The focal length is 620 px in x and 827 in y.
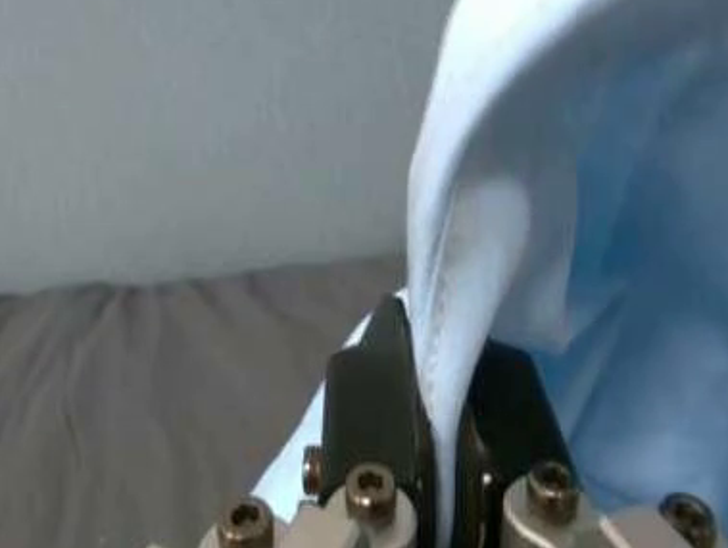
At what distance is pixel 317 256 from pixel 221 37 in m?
0.167

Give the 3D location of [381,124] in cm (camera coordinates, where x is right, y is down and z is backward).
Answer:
(1.4, -8.8, -50.5)

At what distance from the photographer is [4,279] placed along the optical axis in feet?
2.019

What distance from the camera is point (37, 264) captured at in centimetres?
60.4

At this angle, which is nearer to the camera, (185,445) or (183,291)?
(185,445)

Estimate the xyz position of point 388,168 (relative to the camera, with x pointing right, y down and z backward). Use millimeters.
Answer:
(21, -65, -525)

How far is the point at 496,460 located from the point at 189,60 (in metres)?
0.447

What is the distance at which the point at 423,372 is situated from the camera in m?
0.113

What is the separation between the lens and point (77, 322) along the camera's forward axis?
56.8 cm

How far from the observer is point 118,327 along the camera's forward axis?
551 millimetres

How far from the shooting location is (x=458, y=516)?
0.103m

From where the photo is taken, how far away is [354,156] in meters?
0.521

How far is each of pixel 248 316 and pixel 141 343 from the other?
0.310 ft

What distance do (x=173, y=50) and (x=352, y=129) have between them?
14.5 cm

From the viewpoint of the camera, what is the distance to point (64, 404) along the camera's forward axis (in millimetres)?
493

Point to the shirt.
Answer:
(707,225)

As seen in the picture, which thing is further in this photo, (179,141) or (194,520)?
(179,141)
